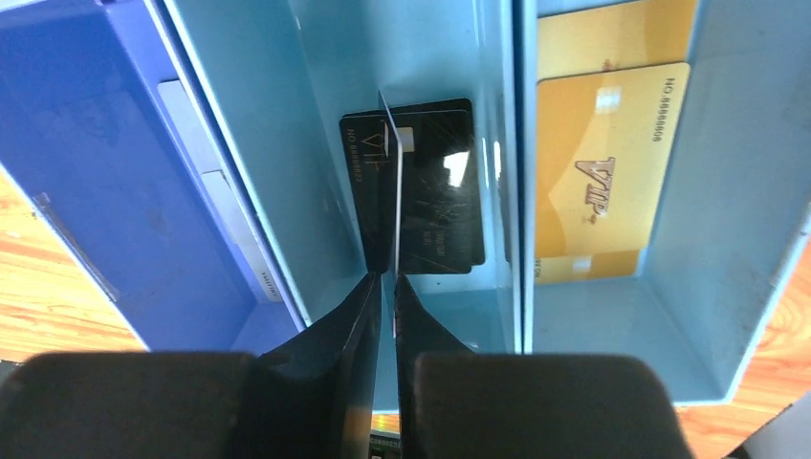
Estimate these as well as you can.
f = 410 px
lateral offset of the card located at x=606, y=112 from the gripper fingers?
Around 9 centimetres right.

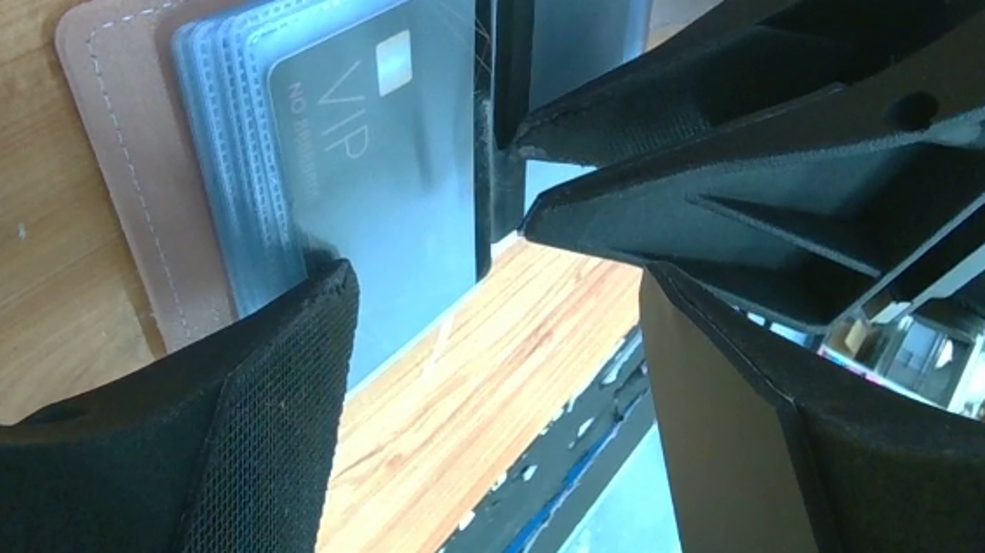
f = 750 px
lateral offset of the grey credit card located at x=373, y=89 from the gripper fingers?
Around 2 centimetres left.

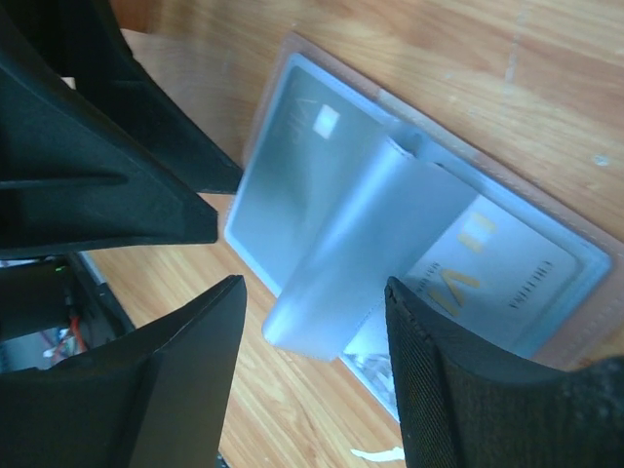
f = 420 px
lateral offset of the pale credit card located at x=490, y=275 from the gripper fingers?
Around 6 centimetres right.

